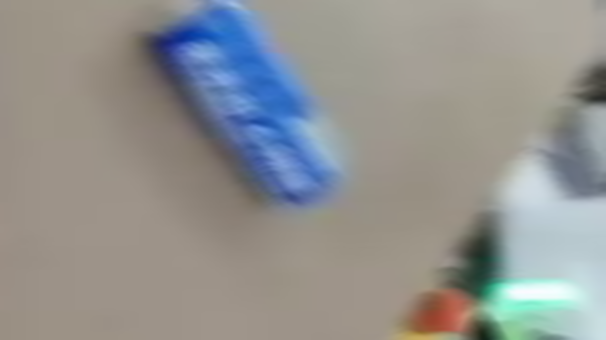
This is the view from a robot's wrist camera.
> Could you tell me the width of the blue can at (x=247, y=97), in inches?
2 inches
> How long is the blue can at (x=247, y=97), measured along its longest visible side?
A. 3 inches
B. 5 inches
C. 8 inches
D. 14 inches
B
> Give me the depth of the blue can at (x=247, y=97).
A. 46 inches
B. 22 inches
B
